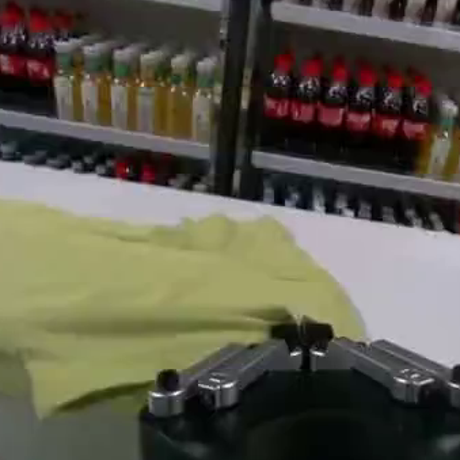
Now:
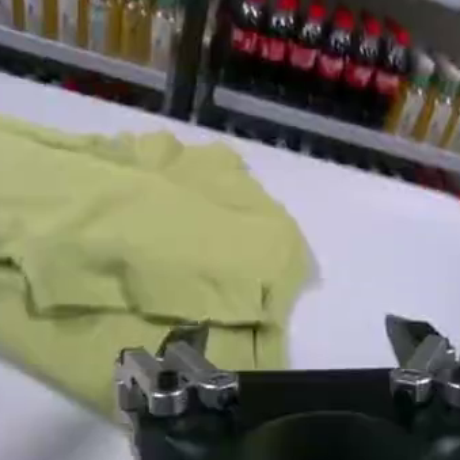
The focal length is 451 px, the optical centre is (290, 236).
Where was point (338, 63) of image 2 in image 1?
[365, 117]
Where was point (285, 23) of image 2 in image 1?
[312, 86]
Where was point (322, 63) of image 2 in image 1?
[350, 119]
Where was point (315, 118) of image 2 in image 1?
[348, 170]
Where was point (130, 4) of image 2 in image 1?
[173, 88]
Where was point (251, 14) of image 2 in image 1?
[280, 82]
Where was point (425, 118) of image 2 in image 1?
[454, 158]
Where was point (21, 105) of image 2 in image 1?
[95, 202]
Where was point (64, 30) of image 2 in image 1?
[116, 117]
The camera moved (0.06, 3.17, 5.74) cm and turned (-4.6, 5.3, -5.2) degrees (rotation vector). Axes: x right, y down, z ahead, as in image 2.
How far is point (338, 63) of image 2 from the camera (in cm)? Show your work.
In image 1: (365, 117)
Lens distortion: small
With the camera's turn undone = (365, 117) rotated by (4.6, -5.3, 5.2) degrees = (336, 85)
Shift in y = 85 - 63 = 22 px
Pixels from centre = 85 - 236 = -151 px
Depth = (focal length · move down - pixels from centre · move ahead) / shift = (451 · 3.17 - (-151) · 5.74) / 22 = (1429.67 - (-866.74)) / 22 = 2296.41 / 22 = 104.4 cm
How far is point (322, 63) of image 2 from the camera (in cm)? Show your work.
In image 1: (350, 119)
Lens distortion: small
With the camera's turn undone = (350, 119) rotated by (4.6, -5.3, 5.2) degrees = (321, 85)
Shift in y = 85 - 63 = 22 px
Pixels from centre = 85 - 236 = -151 px
Depth = (focal length · move down - pixels from centre · move ahead) / shift = (451 · 3.17 - (-151) · 5.74) / 22 = (1429.67 - (-866.74)) / 22 = 2296.41 / 22 = 104.4 cm
